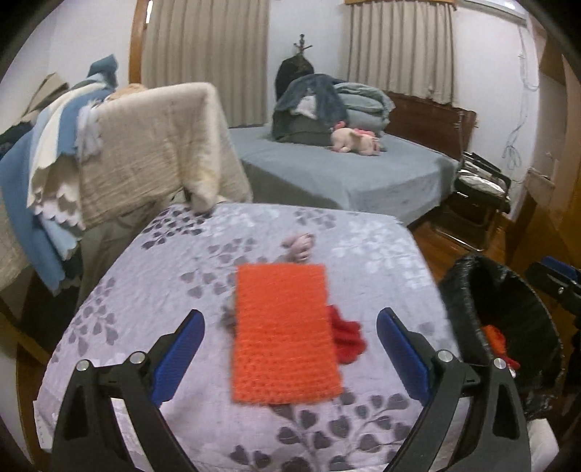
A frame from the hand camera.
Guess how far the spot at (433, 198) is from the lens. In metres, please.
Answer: 1.316
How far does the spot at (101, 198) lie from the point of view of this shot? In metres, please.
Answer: 0.359
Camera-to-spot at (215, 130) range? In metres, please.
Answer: 0.428
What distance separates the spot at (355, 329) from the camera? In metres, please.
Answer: 0.233
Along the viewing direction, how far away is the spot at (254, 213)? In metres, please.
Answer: 0.465
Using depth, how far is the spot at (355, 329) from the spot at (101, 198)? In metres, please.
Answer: 0.554
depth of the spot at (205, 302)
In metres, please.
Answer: 0.279
